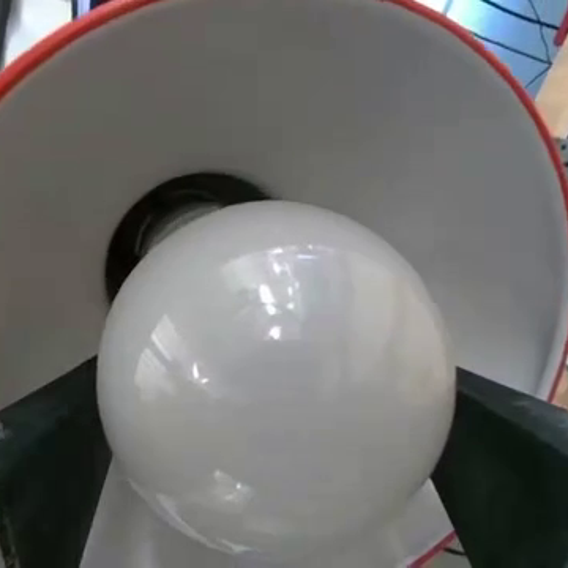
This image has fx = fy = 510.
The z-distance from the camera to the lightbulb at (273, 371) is 0.07 m.
